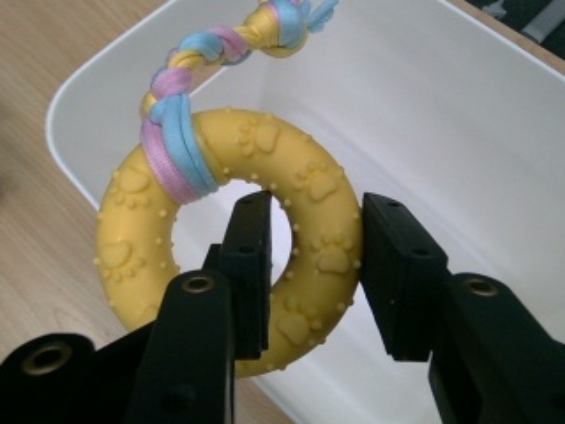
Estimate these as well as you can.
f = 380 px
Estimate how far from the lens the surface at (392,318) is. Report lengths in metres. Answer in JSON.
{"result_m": 0.080}
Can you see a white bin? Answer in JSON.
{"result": true}
